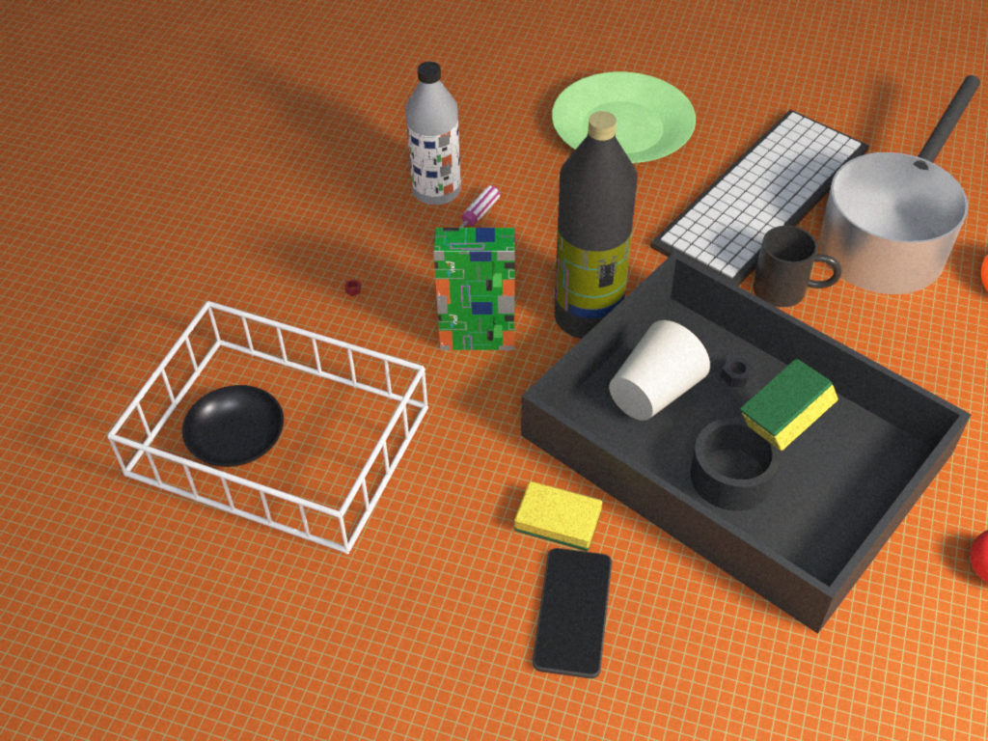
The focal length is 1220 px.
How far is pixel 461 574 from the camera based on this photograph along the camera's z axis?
131.5cm

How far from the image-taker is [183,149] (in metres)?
1.77

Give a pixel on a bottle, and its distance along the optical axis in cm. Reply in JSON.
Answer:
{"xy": [433, 138], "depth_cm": 159.8}

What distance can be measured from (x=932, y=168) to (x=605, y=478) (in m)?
0.63

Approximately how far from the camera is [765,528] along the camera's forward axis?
1344 mm

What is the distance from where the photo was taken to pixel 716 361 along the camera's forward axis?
149.8 centimetres

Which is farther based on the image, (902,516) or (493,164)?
(493,164)

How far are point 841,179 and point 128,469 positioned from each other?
0.97 m

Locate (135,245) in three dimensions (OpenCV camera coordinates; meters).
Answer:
(-0.484, -0.169, 1.643)

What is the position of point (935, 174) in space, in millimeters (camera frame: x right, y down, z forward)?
(577, -257, 1593)

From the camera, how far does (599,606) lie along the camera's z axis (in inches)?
50.36

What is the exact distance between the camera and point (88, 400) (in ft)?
4.83

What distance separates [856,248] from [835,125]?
32.6cm

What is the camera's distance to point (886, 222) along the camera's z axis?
5.415 feet

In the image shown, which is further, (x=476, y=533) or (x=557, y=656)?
(x=476, y=533)

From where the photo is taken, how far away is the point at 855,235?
5.010 ft

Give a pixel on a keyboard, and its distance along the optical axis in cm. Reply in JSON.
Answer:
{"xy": [759, 196], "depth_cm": 166.7}

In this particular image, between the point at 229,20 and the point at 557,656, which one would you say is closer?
the point at 557,656

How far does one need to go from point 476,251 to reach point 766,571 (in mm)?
474
